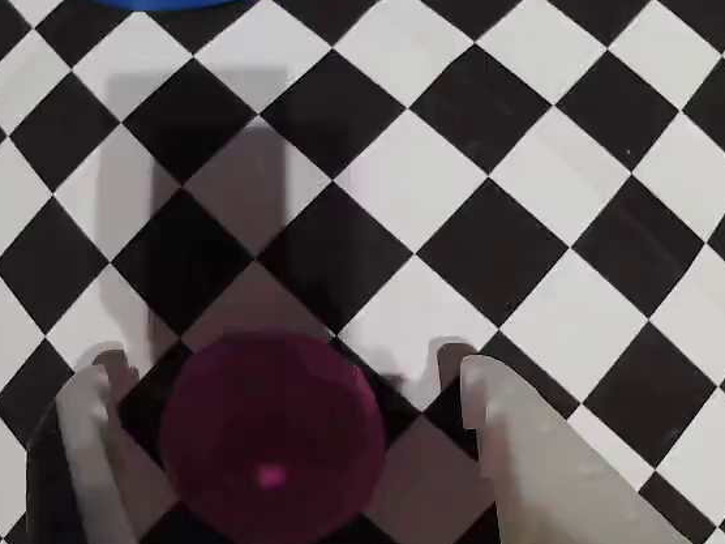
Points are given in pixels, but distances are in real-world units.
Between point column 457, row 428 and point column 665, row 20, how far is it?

9.6 centimeters.

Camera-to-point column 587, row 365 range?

12.1 centimeters.

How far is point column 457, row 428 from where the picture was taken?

11.9 centimeters.

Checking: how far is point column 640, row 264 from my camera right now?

12.4 centimeters.

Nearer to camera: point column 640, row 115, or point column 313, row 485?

Point column 313, row 485.

